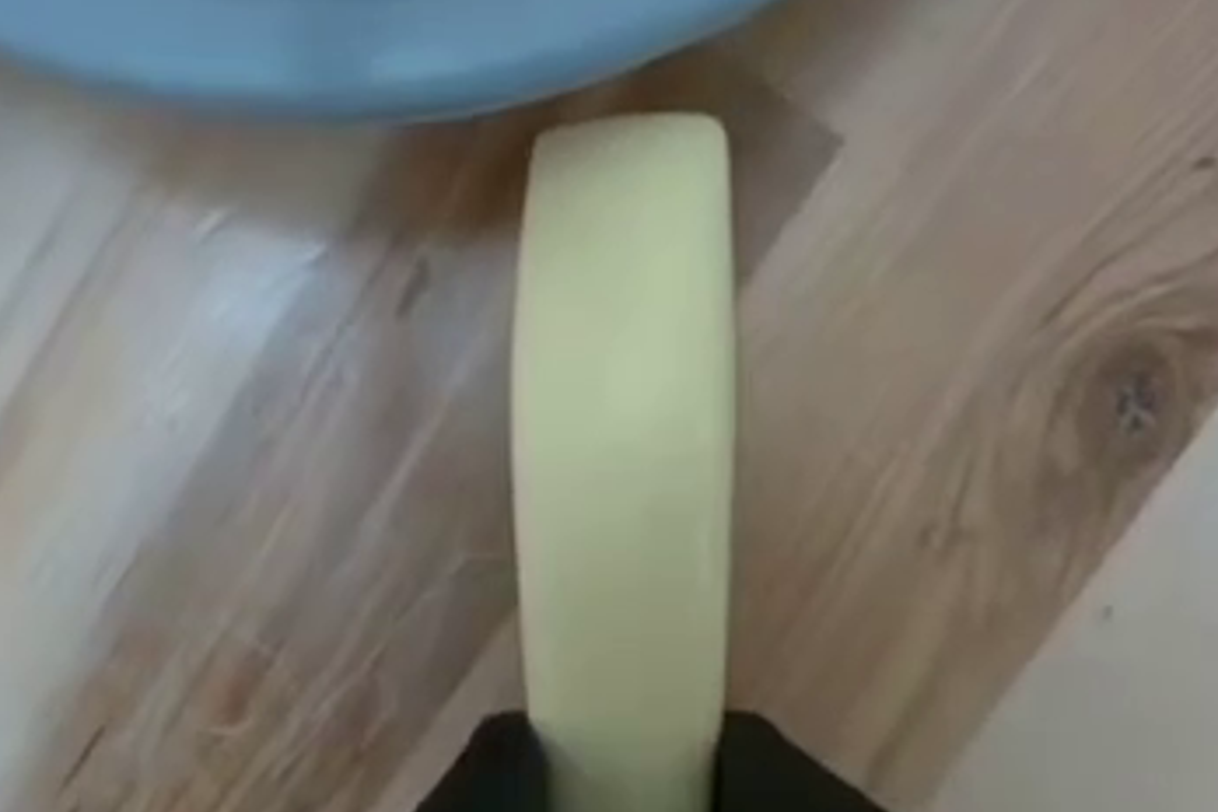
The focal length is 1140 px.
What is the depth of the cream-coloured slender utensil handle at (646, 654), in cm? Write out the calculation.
Physical span ~ 1.7 cm
Endpoints: (526, 654), (722, 654)
Span in the image = 722 - 526 = 196 px
Distance from the camera = focal length * physical span / span in the image = 1140 * 1.7 / 196 = 9.9 cm
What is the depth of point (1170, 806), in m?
0.111
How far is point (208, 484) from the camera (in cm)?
11.2
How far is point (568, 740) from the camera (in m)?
0.098
